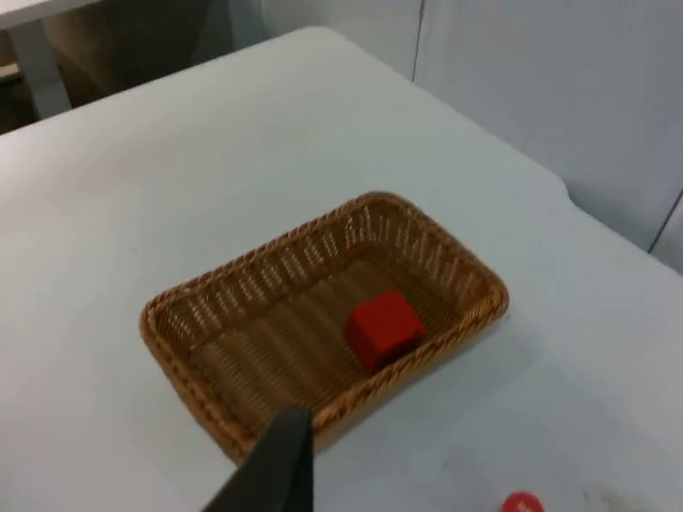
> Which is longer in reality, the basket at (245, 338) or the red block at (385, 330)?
The basket.
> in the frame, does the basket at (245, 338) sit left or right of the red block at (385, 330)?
Left.
